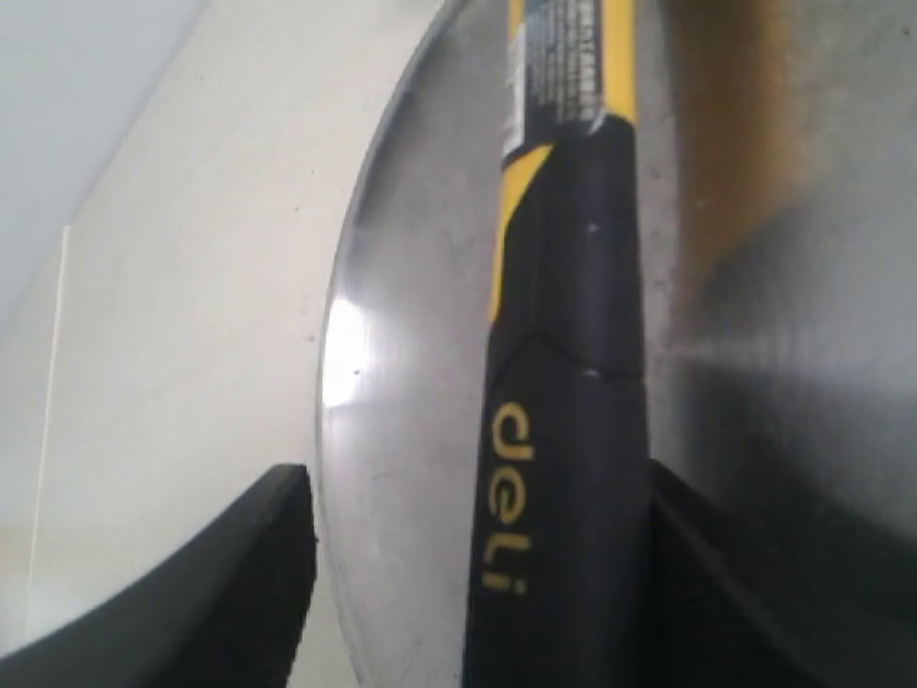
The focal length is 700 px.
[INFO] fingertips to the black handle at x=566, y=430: Right 13 mm, up 27 mm, back 19 mm.
